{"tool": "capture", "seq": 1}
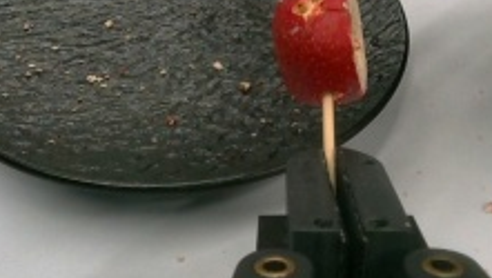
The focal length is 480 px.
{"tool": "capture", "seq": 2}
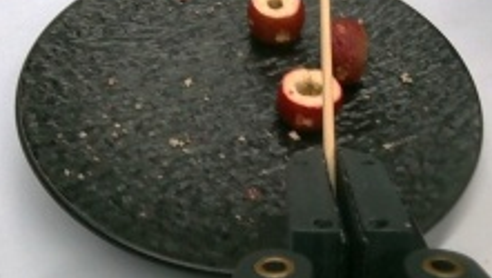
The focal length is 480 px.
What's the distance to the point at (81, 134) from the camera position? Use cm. 20.2 centimetres.
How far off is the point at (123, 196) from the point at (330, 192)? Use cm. 11.2 centimetres.
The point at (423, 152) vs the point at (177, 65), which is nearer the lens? The point at (423, 152).
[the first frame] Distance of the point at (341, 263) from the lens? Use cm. 7.8 centimetres.
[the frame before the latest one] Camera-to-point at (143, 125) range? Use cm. 18.9 centimetres.
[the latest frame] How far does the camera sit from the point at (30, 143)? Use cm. 19.0 centimetres.
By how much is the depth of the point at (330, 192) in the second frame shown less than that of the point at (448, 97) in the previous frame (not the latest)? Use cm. 13.3 centimetres.
